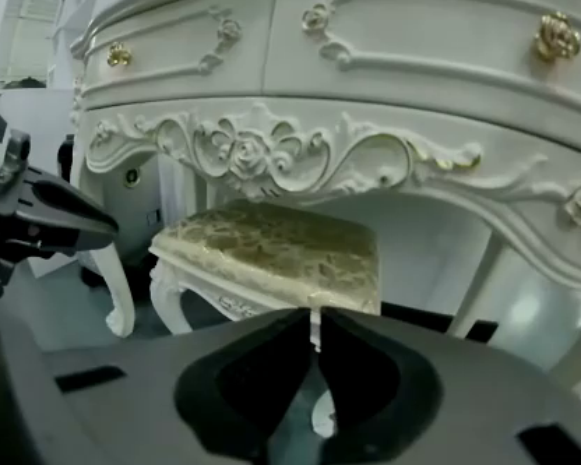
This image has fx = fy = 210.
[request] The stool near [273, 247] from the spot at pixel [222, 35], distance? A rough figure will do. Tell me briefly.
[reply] Close to 25 centimetres.
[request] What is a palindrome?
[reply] A palindrome is a word or phrase that reads the same forwards and backwards.
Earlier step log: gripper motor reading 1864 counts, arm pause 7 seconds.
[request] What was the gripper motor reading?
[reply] 1864 counts
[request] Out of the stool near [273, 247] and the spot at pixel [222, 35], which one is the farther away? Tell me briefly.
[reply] The stool near [273, 247] is deeper.
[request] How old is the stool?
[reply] The photo can't show how old the stool is.
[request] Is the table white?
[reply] Yes, the table is white.
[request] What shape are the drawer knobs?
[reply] Like rose flowers
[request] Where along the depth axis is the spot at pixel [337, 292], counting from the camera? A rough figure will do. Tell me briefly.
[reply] Somewhere near 23 centimetres.
